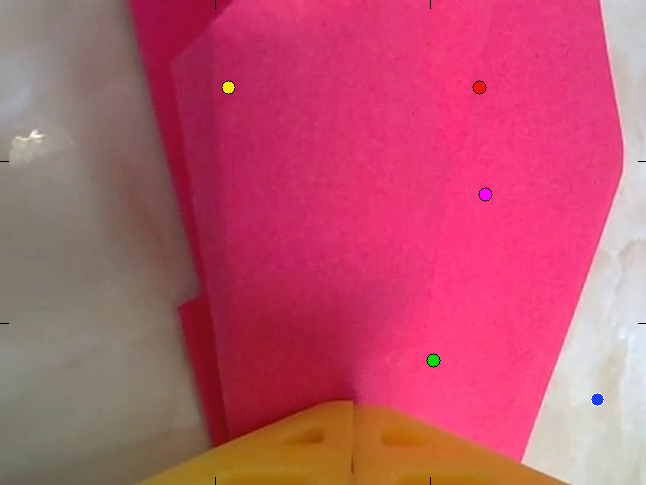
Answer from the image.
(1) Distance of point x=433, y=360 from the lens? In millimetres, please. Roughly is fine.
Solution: Depth: 101 mm.
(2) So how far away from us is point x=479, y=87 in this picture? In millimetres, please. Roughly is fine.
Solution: About 98 mm from the camera.
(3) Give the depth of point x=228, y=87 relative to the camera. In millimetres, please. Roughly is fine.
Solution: It's roughly 76 mm from the lens.
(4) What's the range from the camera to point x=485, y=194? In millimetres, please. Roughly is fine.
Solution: That's 103 mm.
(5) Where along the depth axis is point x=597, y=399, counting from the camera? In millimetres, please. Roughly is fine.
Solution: Depth: 138 mm.
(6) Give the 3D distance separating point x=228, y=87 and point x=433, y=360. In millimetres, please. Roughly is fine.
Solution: That's roughly 53 mm.
